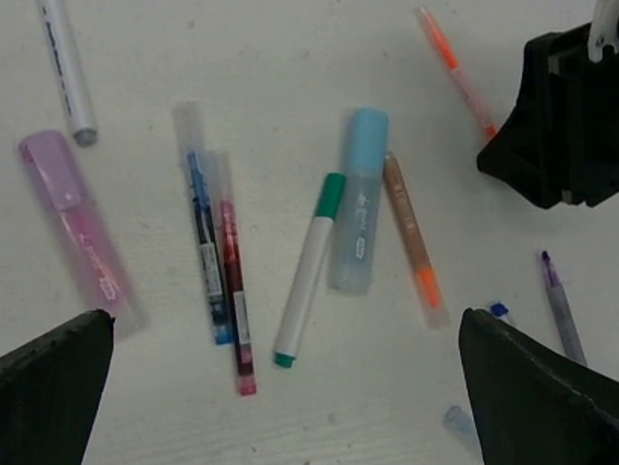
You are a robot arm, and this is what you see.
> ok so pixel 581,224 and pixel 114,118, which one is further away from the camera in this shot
pixel 581,224
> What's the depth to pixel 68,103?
32.6 cm
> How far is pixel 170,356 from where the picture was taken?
33.0 cm
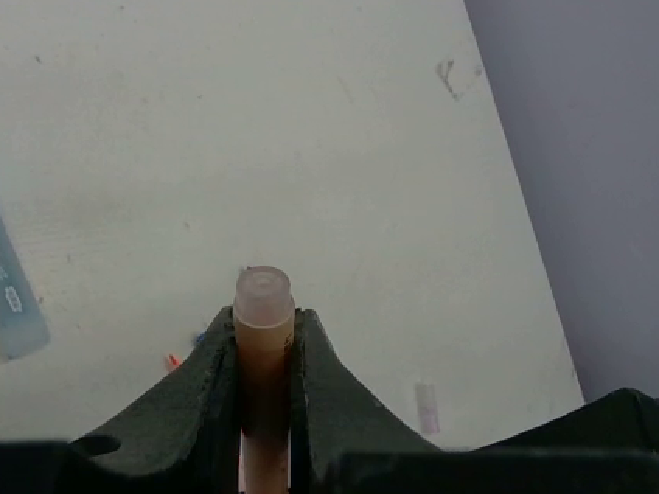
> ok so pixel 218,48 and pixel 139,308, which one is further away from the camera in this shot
pixel 218,48
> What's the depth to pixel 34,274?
31.2 cm
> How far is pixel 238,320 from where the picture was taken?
11.5 cm
